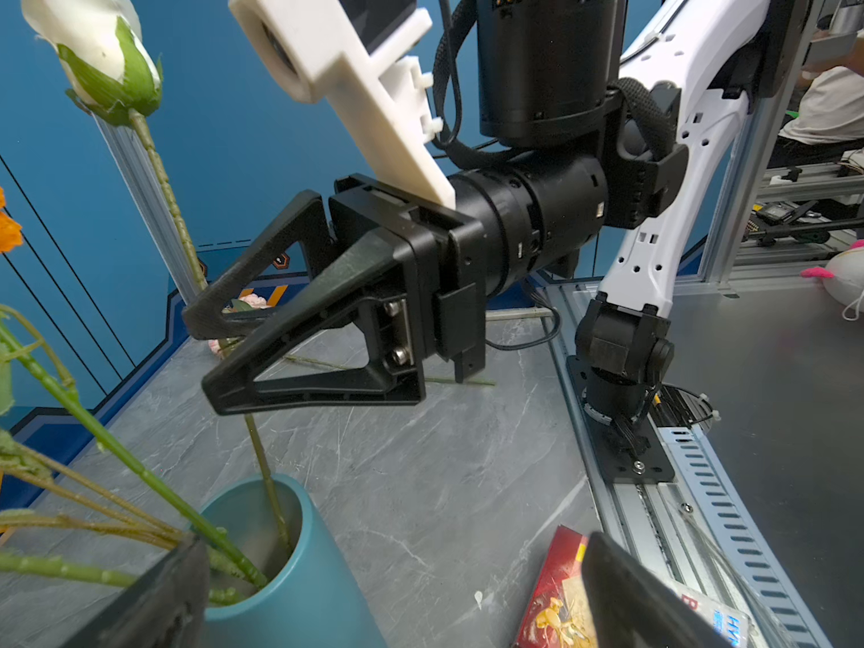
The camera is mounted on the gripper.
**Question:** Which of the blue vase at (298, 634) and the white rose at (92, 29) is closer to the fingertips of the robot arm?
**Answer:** It would be the blue vase.

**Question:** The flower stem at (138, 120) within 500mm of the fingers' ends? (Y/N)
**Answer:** Y

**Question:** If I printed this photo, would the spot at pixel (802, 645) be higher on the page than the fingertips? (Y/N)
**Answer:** N.

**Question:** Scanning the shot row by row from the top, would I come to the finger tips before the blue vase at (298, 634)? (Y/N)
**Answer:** Y.

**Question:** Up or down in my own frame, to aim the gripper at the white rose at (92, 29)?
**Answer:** To aim directly at the white rose at (92, 29), the end effector must shift, in its own frame, up.

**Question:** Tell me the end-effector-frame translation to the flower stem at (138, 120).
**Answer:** It's 139mm to the left, 92mm up and 179mm forward in the gripper's frame.

